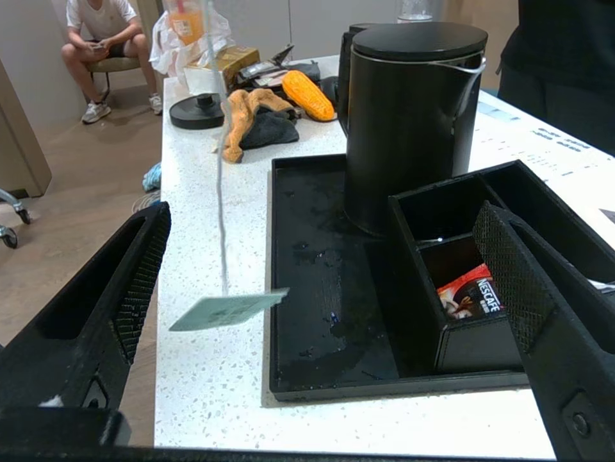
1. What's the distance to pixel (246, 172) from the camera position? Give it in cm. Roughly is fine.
60
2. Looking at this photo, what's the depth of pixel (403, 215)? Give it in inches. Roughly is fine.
16
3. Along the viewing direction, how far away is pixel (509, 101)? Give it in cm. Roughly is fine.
83
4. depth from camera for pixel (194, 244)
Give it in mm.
470
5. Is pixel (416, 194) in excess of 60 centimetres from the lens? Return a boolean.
False
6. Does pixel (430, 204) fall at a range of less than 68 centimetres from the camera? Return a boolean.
True
